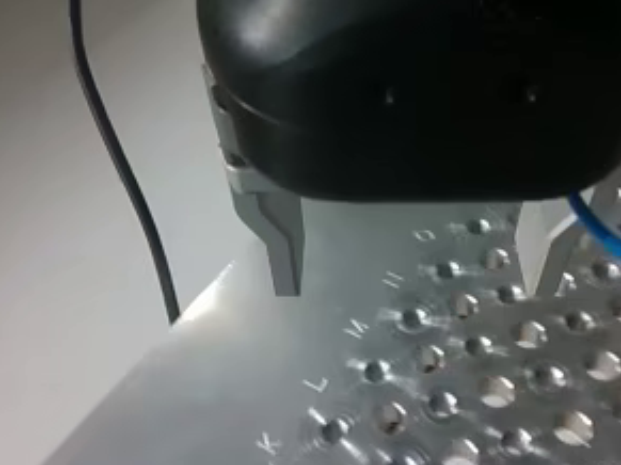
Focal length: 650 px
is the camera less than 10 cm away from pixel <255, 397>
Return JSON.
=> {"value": false}
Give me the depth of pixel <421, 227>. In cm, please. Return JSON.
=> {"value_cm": 20.6}
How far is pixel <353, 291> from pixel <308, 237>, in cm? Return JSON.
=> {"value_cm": 2.7}
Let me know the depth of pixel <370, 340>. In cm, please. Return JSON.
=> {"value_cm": 18.0}
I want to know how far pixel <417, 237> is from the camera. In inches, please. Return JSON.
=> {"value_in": 8.0}
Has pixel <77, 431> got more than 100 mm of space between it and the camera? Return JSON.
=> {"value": true}
